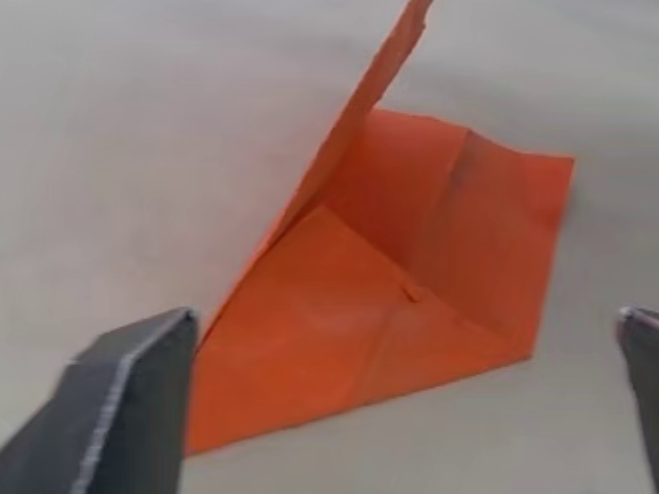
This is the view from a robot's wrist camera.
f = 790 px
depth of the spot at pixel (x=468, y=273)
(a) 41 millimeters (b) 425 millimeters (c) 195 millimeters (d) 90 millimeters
(c)

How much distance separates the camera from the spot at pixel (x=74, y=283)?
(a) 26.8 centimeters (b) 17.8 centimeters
(b)

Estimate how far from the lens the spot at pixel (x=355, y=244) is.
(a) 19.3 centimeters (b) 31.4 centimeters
(a)

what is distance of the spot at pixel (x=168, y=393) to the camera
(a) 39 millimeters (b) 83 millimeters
(b)

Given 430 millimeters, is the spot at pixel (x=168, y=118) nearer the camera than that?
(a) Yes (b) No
(a)

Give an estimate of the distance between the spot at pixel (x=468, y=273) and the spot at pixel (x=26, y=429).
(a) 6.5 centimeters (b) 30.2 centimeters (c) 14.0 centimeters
(c)

